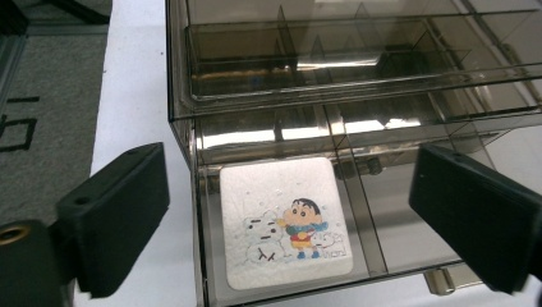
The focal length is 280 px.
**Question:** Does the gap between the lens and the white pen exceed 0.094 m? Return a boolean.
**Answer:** The camera can't see the white pen from here.

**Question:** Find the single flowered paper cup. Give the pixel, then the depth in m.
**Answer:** I can't see the single flowered paper cup here.

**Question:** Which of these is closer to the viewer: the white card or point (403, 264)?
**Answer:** The white card.

